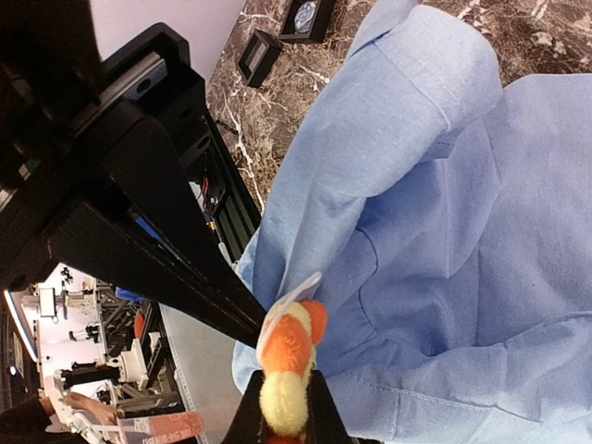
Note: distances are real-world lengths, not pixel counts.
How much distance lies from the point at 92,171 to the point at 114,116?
0.016 m

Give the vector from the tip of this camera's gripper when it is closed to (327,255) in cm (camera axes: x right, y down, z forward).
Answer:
(1.2, -4.2, 0.3)

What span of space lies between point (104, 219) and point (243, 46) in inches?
19.58

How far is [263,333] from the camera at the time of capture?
8.3 cm

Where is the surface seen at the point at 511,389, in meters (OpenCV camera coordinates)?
(0.090, 0.067, 0.093)

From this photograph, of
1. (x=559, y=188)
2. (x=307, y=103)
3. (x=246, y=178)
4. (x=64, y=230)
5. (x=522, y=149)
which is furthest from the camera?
(x=246, y=178)

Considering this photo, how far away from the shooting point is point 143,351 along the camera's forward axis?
0.929 metres

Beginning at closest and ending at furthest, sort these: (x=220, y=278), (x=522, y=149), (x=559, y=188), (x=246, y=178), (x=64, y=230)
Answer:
(x=64, y=230) → (x=220, y=278) → (x=559, y=188) → (x=522, y=149) → (x=246, y=178)

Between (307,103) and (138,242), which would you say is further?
(307,103)

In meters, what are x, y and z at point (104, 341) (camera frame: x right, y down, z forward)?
(-2.013, 1.307, 2.914)

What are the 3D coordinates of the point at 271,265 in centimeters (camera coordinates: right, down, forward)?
(-0.6, 1.6, 11.7)

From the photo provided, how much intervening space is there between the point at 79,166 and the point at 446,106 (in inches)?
3.89

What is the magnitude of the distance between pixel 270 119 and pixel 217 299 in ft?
1.134

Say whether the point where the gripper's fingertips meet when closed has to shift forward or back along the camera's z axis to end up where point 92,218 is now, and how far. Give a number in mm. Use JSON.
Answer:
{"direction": "back", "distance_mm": 22}

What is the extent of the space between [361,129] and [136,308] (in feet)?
12.616

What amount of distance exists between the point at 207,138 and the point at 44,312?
378.6 cm

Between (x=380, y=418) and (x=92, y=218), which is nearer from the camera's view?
(x=92, y=218)

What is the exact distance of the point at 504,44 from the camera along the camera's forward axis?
16.9 centimetres

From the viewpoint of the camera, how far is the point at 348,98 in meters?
0.090

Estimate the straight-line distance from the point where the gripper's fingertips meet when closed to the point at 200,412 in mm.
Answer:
638

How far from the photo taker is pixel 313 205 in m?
0.096

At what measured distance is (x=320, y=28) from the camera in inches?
12.40

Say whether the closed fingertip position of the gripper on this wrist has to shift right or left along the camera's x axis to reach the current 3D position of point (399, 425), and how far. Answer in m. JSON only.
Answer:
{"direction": "right", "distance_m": 0.044}

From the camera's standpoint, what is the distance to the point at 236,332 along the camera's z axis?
95 mm

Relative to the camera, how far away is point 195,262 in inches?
3.41

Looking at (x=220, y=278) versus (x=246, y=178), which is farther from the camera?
(x=246, y=178)

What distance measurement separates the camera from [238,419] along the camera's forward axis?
0.064 m
